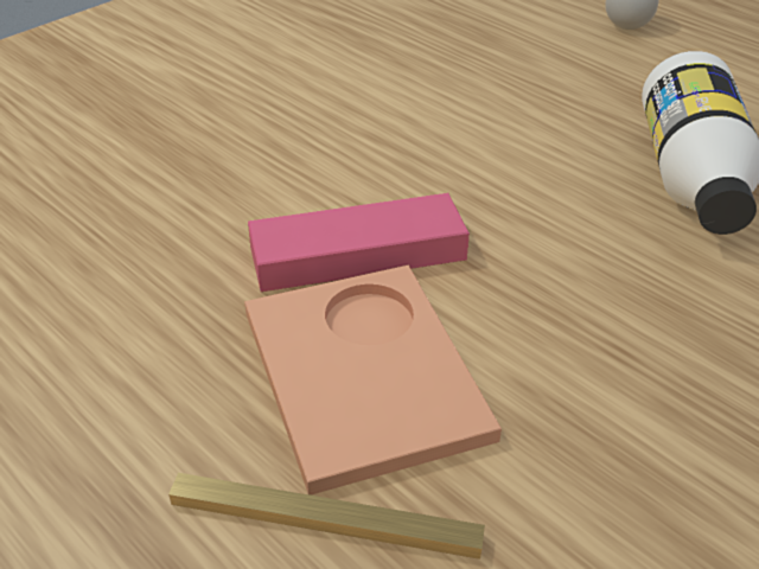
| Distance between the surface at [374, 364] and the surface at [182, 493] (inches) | 4.2 in |
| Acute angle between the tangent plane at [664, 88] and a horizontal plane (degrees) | 52 degrees |
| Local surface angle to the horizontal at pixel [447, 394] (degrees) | 0 degrees |
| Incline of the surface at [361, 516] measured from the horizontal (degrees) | 0 degrees |
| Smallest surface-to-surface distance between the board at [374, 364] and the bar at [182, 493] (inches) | 0.2 in |
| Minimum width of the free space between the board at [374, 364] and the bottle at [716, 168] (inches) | 6.2 in |
